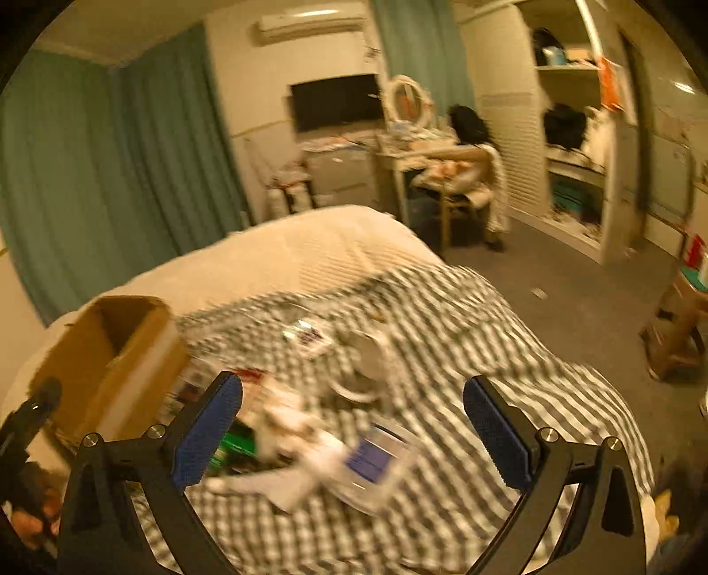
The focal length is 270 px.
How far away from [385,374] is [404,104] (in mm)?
2341

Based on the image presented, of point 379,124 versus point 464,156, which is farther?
point 379,124

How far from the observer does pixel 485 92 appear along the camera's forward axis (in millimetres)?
1734

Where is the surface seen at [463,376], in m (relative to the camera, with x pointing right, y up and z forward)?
(0.133, -0.097, 0.301)

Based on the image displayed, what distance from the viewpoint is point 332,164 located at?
178.7 centimetres

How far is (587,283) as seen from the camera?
1239 millimetres

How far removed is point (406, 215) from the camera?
2.05 m

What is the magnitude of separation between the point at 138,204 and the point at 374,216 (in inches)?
85.34

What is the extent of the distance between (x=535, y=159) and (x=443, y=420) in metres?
2.29

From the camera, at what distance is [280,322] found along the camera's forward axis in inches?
18.10

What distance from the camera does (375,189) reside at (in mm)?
2021

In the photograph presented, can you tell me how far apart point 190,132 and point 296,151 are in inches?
37.89

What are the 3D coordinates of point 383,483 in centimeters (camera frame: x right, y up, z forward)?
(2.6, -16.4, 19.8)

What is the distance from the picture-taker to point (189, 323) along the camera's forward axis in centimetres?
45.7

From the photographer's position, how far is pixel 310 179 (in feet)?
5.87

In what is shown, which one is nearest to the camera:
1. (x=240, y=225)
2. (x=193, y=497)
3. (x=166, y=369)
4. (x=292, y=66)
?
(x=193, y=497)

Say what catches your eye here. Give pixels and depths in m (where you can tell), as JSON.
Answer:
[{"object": "green packet", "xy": [232, 447], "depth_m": 0.261}, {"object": "black-and-white checked cloth", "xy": [509, 332], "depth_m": 0.344}, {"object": "blue-faced clear packet", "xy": [376, 456]}, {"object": "cream bedspread", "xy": [283, 252], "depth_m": 0.586}]

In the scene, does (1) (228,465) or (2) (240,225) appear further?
(2) (240,225)
